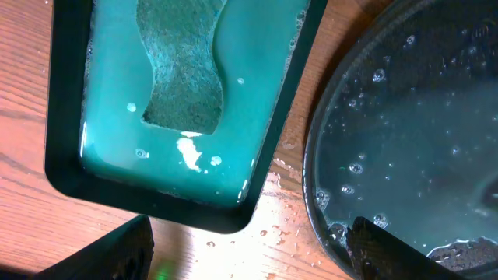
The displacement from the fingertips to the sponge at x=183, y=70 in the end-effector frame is 0.06 metres to the left, 0.03 metres up and 0.15 metres forward.
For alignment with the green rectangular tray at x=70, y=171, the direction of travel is left.
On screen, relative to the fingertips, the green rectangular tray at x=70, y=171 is higher.
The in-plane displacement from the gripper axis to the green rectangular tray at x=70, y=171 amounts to 0.17 metres to the left and 0.06 metres down.
